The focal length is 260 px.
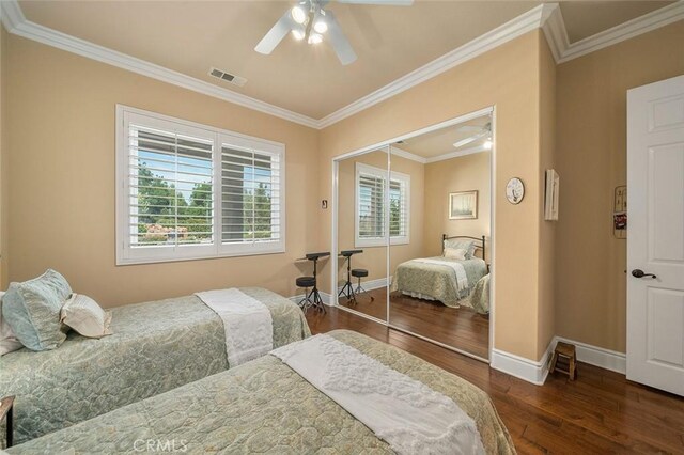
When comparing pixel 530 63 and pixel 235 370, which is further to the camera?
pixel 530 63

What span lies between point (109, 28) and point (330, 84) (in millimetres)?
2113

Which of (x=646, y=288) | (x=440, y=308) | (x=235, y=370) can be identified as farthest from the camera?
(x=440, y=308)

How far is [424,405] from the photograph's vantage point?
1045mm

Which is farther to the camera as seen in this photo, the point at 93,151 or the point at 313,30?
the point at 93,151

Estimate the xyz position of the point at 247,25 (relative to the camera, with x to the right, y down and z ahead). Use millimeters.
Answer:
(-811, -1738, 2242)

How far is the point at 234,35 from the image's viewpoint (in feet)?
7.76

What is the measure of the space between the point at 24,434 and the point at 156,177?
7.45ft

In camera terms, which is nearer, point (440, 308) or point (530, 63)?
point (530, 63)

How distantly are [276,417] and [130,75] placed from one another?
3532mm

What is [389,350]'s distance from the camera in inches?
60.7

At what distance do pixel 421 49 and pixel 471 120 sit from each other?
0.85m

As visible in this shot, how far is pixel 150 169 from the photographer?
9.34 feet

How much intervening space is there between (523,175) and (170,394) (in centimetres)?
277

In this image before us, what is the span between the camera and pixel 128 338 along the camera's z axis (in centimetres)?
177

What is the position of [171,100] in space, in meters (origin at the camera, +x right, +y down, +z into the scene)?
(-1.96, -1.46, 3.01)

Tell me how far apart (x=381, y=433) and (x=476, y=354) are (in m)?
2.09

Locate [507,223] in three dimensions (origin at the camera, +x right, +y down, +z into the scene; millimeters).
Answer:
(1464, -33, 2316)

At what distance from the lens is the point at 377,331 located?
10.6 ft

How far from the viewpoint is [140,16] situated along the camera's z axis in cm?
216

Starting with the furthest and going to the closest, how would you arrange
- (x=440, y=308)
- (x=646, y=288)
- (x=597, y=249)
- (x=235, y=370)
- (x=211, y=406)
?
(x=440, y=308)
(x=597, y=249)
(x=646, y=288)
(x=235, y=370)
(x=211, y=406)

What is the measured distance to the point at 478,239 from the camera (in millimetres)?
2688

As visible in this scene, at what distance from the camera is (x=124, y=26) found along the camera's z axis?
227 cm
